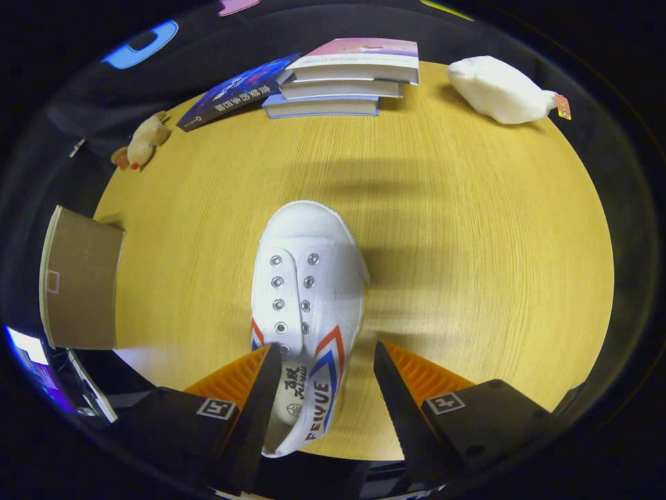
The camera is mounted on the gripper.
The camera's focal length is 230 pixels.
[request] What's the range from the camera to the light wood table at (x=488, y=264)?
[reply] 16.8 centimeters
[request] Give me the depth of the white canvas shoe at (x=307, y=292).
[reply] 14.9 centimeters
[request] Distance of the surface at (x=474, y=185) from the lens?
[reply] 19.0 centimeters
